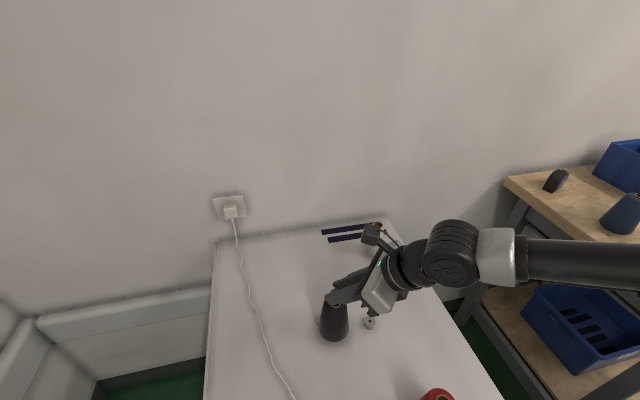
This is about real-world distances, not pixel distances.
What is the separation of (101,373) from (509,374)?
180.4 centimetres

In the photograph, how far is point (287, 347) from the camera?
64.2 cm

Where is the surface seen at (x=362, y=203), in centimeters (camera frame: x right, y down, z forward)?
(14.2, 1.2, 94.9)

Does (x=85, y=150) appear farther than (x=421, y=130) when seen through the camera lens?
No

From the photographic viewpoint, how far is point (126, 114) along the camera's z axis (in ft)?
2.045

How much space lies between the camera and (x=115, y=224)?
78.0 cm

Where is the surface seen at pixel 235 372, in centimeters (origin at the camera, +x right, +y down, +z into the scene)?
(-17.9, 36.5, 60.0)

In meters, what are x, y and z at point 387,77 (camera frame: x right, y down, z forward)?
(0.169, -0.307, 0.710)

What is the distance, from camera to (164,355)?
121.3cm

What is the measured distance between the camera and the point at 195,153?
2.338 feet

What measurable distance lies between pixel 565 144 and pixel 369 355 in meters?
1.009

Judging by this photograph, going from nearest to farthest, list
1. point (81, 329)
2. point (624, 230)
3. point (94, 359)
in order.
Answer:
point (624, 230)
point (81, 329)
point (94, 359)

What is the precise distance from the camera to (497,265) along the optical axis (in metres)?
0.328

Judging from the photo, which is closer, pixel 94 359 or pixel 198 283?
pixel 198 283

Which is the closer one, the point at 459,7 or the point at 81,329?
the point at 459,7

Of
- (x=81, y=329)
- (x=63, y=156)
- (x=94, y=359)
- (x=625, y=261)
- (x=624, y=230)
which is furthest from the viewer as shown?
(x=94, y=359)

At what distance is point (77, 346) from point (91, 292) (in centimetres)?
32.7

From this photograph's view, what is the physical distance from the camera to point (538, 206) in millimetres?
907

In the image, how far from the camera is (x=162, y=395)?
4.083ft

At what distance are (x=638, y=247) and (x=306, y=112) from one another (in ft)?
2.031

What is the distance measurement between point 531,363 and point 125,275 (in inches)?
60.34

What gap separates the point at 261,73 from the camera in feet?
2.091

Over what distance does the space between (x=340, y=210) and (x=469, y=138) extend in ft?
1.522
